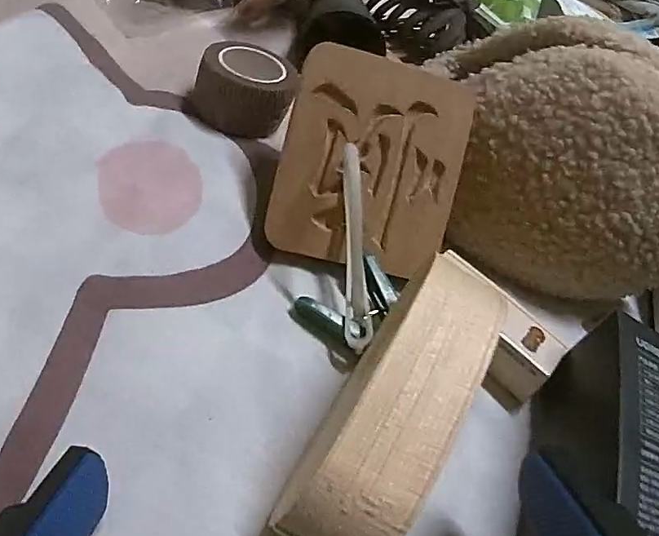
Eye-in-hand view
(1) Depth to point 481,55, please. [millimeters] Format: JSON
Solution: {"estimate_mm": 215}
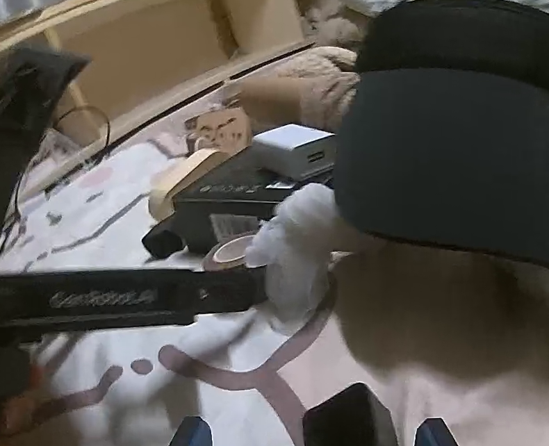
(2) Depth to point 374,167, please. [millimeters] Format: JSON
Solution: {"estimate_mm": 174}
